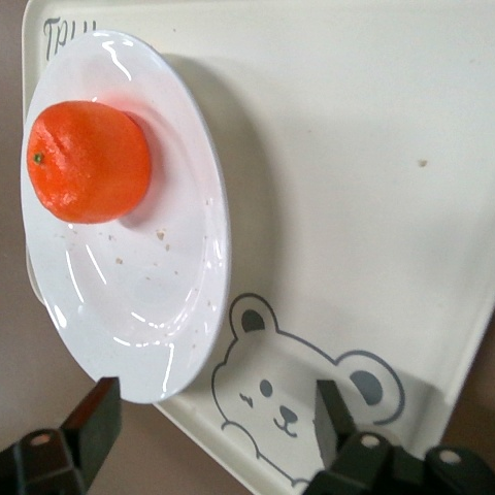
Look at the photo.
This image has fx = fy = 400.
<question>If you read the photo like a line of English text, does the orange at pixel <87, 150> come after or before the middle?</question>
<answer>before</answer>
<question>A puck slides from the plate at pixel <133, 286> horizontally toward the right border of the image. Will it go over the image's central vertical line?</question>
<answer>yes</answer>
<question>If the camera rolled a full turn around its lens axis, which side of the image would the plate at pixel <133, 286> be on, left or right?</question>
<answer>left</answer>
